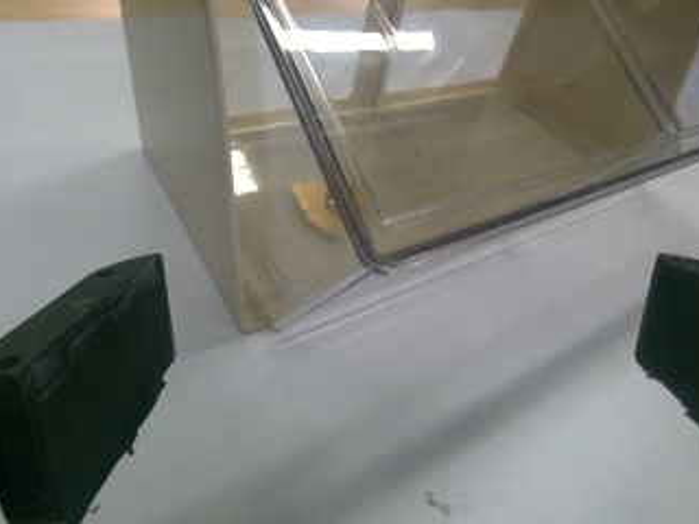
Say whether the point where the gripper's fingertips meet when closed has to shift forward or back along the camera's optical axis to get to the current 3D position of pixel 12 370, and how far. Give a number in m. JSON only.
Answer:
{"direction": "back", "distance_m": 0.059}

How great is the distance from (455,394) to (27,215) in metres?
0.185

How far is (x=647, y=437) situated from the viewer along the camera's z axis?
0.553ft

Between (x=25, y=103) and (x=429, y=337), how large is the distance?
241mm

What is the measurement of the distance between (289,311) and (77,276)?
0.080 m

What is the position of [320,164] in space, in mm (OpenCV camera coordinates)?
(-6, -20, 99)

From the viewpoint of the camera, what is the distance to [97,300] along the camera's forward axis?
0.071 m

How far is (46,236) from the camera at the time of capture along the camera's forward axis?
7.41 inches

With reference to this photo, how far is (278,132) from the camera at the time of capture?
10.32 inches

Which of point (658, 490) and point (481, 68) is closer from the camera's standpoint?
point (658, 490)

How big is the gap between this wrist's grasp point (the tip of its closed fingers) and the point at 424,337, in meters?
0.077

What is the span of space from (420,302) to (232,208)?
0.090 meters

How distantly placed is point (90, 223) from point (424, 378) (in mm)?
149

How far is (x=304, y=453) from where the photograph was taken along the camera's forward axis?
145 mm

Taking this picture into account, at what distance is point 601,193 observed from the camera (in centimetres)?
13.1

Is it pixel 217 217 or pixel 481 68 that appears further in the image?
pixel 481 68

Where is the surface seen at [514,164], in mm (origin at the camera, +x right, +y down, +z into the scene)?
(97, -57, 278)

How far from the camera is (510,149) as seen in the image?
0.951ft

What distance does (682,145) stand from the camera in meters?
0.157

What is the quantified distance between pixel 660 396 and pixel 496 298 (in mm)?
72

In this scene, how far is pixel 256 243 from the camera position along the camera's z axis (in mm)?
200

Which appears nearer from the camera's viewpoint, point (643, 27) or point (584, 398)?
point (584, 398)

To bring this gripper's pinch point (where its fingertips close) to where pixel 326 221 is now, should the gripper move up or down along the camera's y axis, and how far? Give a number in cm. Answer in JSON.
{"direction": "up", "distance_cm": 2.5}

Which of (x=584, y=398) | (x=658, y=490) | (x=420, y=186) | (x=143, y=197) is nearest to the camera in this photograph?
(x=658, y=490)

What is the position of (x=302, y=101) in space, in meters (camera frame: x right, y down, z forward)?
(-0.010, -0.034, 0.100)

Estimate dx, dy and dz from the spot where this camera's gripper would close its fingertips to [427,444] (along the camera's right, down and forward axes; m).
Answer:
(0.014, 0.053, 0.041)

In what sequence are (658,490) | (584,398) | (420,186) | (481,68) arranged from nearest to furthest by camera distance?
(658,490), (584,398), (420,186), (481,68)
